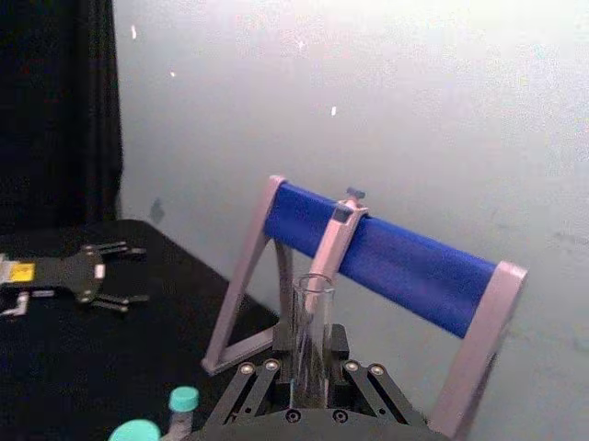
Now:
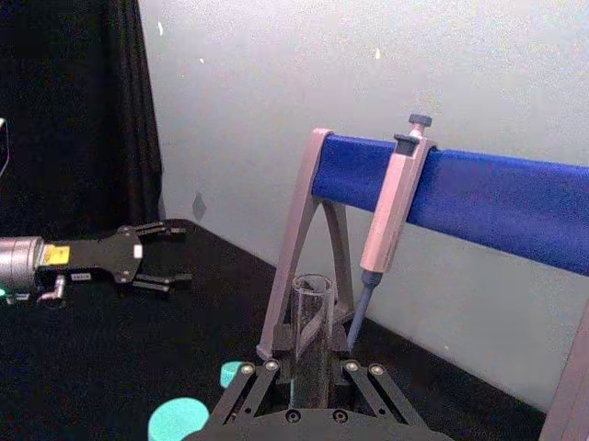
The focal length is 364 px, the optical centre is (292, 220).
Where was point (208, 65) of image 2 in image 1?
[177, 81]
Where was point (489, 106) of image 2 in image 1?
[417, 174]
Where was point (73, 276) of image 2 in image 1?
[36, 292]
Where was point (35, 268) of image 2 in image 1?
[1, 285]
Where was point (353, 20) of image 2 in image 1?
[315, 75]
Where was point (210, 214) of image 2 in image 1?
[168, 220]
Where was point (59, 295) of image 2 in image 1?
[22, 312]
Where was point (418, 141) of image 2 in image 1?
[352, 212]
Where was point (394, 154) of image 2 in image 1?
[332, 220]
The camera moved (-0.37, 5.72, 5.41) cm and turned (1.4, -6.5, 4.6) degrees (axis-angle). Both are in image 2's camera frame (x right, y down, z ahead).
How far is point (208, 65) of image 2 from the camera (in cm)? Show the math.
Same point in image 1: (177, 81)
Lens distortion: small
With the camera's turn undone = (177, 81) rotated by (-1.4, 6.5, -4.6) degrees = (212, 103)
Shift in y = 103 - 65 = 38 px
Pixels from centre = 103 - 220 = -117 px
Depth = (focal length × move down - pixels from centre × move ahead) / shift = (364 × 5.72 - (-117) × 5.41) / 38 = (2082.08 - (-632.97)) / 38 = 2715.05 / 38 = 71.4 cm
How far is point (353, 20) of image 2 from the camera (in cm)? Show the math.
Same point in image 1: (315, 75)
Lens distortion: small
With the camera's turn undone = (315, 75) rotated by (-1.4, 6.5, -4.6) degrees = (345, 81)
Shift in y = 81 - 20 = 61 px
Pixels from centre = 81 - 220 = -139 px
Depth = (focal length × move down - pixels from centre × move ahead) / shift = (364 × 5.72 - (-139) × 5.41) / 61 = (2082.08 - (-751.99)) / 61 = 2834.07 / 61 = 46.5 cm
